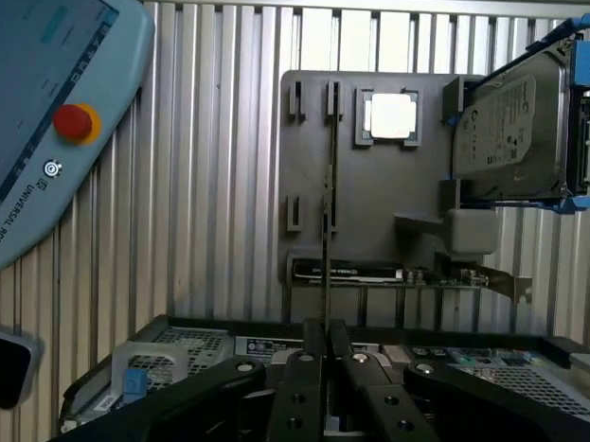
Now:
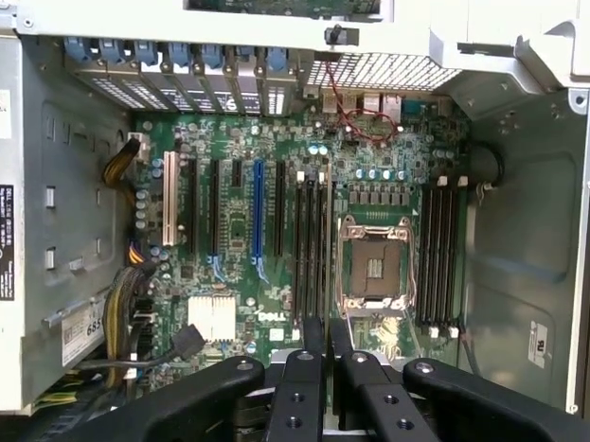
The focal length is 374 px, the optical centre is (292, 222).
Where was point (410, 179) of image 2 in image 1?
hidden
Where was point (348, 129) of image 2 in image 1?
hidden
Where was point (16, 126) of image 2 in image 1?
out of view
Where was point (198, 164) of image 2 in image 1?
hidden
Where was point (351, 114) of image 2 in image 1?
hidden
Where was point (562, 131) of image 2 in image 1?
out of view
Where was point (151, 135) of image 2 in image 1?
hidden
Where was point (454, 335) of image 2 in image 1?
out of view
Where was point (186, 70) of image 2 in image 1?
hidden
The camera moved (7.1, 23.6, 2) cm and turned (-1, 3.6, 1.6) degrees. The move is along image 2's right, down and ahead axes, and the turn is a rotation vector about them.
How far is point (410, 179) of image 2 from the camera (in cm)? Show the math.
Same point in image 1: hidden, so can't triangulate
Estimated depth ≈ 36.8 cm
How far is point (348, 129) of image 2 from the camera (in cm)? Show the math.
Same point in image 1: hidden, so can't triangulate
Estimated depth ≈ 35.3 cm
